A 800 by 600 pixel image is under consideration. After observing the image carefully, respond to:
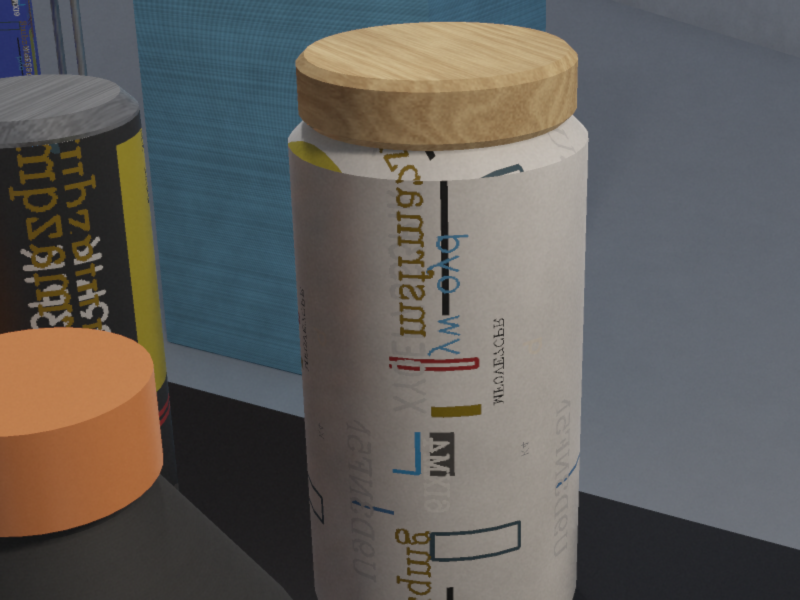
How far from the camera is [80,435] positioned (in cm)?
15.5

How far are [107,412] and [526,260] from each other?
0.503 ft

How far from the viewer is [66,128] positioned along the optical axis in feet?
1.013

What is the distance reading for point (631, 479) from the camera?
1.700m

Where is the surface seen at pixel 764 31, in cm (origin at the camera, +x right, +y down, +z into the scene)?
(103.2, -76.0, 387.7)

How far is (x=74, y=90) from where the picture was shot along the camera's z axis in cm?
33.1

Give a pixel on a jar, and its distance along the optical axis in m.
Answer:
(441, 310), 0.295 m

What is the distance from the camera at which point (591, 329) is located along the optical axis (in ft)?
6.960

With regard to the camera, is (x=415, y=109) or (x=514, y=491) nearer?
(x=415, y=109)

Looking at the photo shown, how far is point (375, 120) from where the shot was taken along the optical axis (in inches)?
11.21

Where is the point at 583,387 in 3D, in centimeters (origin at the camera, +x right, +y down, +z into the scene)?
(26.0, 12.4, 193.8)

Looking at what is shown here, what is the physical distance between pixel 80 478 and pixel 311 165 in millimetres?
150

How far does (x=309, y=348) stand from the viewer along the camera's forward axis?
0.320m

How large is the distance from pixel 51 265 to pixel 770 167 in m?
2.691

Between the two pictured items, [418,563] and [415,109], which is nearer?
[415,109]

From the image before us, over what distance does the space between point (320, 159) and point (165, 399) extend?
93mm

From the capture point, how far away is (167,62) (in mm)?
1919

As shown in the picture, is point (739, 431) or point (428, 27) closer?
point (428, 27)
